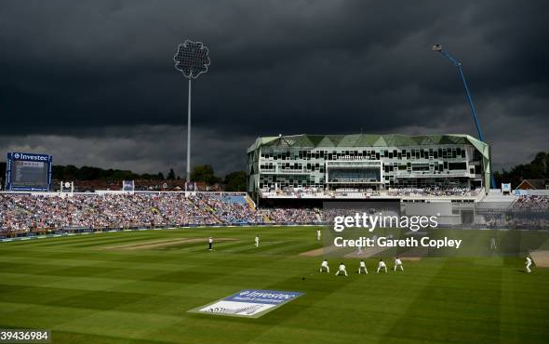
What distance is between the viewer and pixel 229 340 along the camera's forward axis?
16702mm

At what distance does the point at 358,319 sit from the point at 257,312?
4.44m

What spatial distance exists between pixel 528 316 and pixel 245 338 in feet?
40.2

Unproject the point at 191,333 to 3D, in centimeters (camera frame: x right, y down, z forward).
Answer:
(-318, 617, 1768)

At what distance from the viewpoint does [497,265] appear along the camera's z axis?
1362 inches

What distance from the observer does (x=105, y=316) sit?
2015cm

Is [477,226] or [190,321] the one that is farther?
[477,226]

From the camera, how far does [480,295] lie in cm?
2407

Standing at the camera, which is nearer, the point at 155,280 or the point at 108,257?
the point at 155,280

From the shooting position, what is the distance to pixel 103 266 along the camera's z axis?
3464 centimetres

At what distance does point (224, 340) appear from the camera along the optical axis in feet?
54.7

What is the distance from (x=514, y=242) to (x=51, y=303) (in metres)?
46.6

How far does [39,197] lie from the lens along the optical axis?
7335 cm

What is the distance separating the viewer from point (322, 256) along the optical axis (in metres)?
40.6

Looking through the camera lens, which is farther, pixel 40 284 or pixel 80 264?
pixel 80 264

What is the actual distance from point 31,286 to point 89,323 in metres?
10.2

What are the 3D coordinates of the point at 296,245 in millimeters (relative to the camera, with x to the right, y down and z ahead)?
(2337, 7912, 49453)

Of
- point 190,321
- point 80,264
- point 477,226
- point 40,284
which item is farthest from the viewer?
point 477,226

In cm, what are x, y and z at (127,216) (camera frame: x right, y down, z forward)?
(-2511, 758, 7907)

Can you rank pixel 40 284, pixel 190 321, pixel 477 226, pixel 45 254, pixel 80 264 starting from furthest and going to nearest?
pixel 477 226, pixel 45 254, pixel 80 264, pixel 40 284, pixel 190 321

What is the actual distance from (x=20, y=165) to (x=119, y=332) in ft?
205

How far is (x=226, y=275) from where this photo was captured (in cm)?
3016

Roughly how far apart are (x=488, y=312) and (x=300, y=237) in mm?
40920
